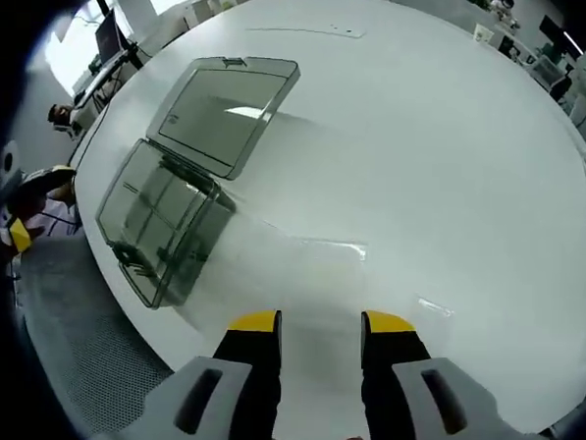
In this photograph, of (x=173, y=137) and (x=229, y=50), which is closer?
(x=173, y=137)

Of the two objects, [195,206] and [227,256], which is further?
[195,206]

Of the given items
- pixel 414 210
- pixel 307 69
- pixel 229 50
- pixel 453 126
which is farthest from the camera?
pixel 229 50

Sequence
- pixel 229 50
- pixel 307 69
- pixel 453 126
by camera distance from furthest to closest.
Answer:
pixel 229 50 → pixel 307 69 → pixel 453 126

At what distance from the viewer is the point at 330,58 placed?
0.821ft

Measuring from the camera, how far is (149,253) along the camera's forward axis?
7.49 inches

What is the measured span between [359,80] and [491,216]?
238 millimetres

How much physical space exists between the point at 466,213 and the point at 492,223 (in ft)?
0.131

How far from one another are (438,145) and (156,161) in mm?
353

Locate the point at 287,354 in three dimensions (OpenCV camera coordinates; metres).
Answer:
(-0.008, 0.109, 0.143)

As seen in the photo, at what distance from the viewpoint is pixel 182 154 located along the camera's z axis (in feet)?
0.583

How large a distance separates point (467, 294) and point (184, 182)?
0.312 meters

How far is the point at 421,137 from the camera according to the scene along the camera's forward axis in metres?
0.183

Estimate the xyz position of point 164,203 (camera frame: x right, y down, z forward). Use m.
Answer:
(-0.150, -0.018, 0.206)

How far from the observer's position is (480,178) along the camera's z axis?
15.7 cm

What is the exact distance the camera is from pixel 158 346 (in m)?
0.158

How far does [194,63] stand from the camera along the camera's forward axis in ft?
0.609

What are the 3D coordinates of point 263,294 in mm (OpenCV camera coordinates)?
(-25, 60, 161)

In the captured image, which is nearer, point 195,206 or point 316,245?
point 316,245

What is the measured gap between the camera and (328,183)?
0.182m

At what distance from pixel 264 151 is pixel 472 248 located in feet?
0.756

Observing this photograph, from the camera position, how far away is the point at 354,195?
0.571 ft
